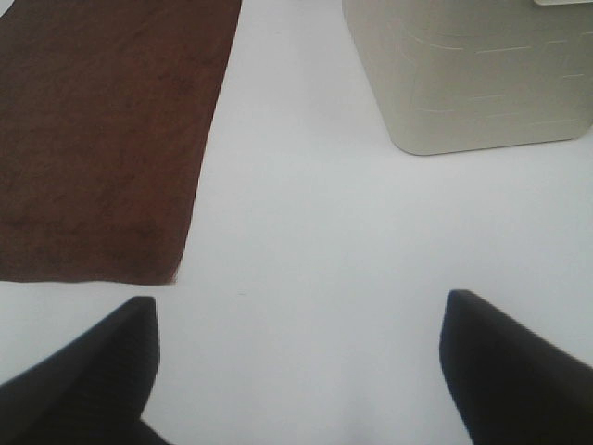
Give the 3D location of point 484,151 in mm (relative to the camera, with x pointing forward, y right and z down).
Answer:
(471, 189, -56)

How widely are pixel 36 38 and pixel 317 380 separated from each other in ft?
1.81

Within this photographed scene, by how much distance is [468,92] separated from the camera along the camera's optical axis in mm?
398

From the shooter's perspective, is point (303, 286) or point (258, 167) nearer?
point (303, 286)

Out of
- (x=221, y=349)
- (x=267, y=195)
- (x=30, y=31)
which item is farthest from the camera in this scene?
(x=30, y=31)

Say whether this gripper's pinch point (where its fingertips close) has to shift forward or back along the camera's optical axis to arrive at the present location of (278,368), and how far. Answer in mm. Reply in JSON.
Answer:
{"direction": "forward", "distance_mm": 220}

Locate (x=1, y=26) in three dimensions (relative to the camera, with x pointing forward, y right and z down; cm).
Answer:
(61.6, -38.9, -23.7)

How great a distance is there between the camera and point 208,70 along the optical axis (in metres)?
0.56

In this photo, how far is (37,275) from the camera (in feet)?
1.29

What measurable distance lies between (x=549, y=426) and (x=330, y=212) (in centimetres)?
35.4

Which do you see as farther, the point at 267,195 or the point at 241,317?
the point at 267,195

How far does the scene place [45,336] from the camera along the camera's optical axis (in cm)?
35.9

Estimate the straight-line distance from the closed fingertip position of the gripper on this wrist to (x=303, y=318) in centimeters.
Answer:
25.0

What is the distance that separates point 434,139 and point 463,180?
0.160 feet

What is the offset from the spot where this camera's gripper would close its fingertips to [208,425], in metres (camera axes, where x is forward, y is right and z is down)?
(0.198, -0.061, 0.117)

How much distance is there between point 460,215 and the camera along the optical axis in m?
0.42

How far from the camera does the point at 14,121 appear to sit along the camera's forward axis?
50.7cm

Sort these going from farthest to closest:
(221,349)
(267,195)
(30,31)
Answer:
1. (30,31)
2. (267,195)
3. (221,349)

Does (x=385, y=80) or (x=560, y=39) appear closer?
(x=560, y=39)

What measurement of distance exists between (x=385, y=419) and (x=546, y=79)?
11.99 inches

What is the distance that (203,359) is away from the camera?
34.6 centimetres

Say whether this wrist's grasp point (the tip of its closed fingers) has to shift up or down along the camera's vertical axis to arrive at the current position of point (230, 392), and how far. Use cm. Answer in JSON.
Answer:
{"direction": "down", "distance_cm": 10.1}

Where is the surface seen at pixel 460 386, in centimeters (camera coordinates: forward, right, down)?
(11.0, 3.8, 4.2)

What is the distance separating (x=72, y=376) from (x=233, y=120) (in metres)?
0.45

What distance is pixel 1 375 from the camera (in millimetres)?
342

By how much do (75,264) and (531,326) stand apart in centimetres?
37.2

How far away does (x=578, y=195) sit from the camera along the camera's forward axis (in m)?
0.43
